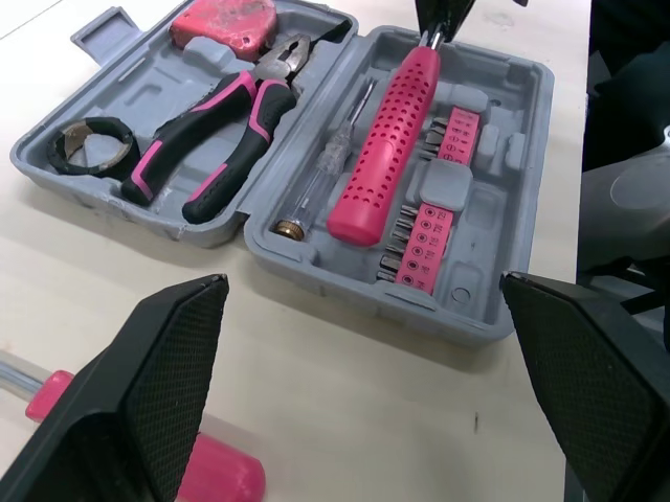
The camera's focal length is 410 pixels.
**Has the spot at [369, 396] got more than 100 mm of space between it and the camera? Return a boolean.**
true

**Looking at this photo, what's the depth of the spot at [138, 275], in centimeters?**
approx. 18.0 cm

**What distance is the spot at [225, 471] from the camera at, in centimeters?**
approx. 12.7 cm

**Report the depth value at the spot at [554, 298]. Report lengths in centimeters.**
approx. 7.9 cm

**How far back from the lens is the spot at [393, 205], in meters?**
approx. 0.199 m

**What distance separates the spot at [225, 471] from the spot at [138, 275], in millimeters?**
approx. 94 mm

